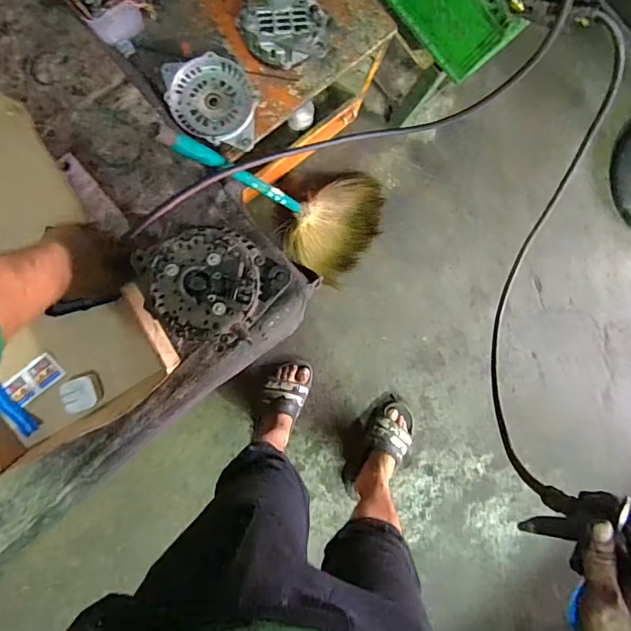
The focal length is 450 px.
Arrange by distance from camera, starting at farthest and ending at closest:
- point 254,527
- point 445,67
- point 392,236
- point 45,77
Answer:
point 392,236
point 445,67
point 45,77
point 254,527

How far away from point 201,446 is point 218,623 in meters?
0.87

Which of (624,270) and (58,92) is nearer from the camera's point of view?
(58,92)

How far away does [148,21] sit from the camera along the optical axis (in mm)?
730

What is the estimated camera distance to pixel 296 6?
25.27 inches

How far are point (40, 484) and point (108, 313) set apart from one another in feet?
0.88

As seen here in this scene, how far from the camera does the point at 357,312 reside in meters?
1.27

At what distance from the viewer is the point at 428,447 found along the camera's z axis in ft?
4.35

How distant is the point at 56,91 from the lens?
65.5 centimetres

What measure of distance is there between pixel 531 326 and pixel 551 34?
844mm

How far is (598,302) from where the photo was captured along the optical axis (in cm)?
131.4

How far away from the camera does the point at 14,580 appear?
1.26 meters

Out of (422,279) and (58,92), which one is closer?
(58,92)

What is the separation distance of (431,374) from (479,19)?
35.16 inches

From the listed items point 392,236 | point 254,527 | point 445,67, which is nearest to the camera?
point 254,527

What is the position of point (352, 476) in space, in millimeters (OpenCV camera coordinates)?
(105, 428, 1291)

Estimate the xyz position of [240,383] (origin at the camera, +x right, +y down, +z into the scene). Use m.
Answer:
(-0.204, 0.178, 1.279)

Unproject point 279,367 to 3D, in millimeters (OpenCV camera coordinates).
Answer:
(-95, 133, 1253)

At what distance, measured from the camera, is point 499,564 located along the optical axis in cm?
137.8

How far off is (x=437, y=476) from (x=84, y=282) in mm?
1078

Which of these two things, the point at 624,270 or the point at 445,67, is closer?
the point at 445,67

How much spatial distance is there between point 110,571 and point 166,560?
0.91 m

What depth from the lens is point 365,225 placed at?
1232 mm
